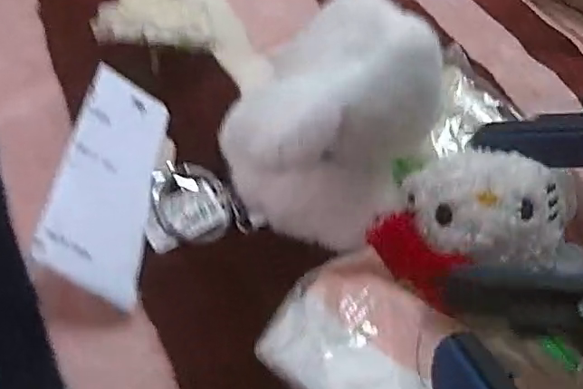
With the photo rotated by one half turn, is the fluffy white plush toy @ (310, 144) to the left or right of the white paper tag @ (99, 206)?
(a) left
(b) right
(a)
Project the centers of the white paper tag @ (99, 206) and the fluffy white plush toy onto the image's horizontal axis. Which end of the resulting interval, left or right, comes from the white paper tag @ (99, 206)?
(a) left
(b) right
(a)
A curtain is lowered over the photo from its top edge. Which of the white paper tag @ (99, 206) or the fluffy white plush toy gets covered first?
(a) the fluffy white plush toy
(b) the white paper tag
(a)
